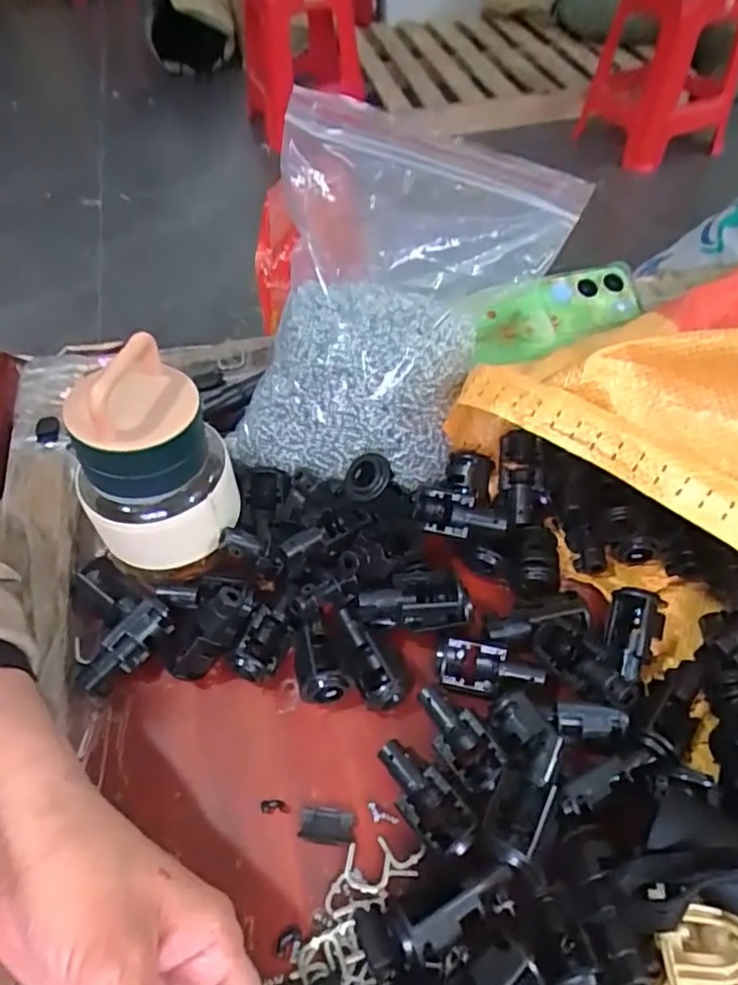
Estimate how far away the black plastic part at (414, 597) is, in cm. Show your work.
Edges: (355, 609), (471, 604)
Real span ~ 6.0 cm
Apparent span = sqrt((471 - 355)**2 + (609 - 604)**2) = 116 px
Focal length ~ 610 px
Depth = focal length * real span / apparent span = 610 * 6.0 / 116 = 31.6 cm
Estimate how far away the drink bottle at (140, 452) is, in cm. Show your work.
Edges: (98, 369), (195, 564)
Real span ~ 11.0 cm
Apparent span = sqrt((195 - 98)**2 + (564 - 369)**2) = 218 px
Depth = focal length * real span / apparent span = 610 * 11.0 / 218 = 30.8 cm
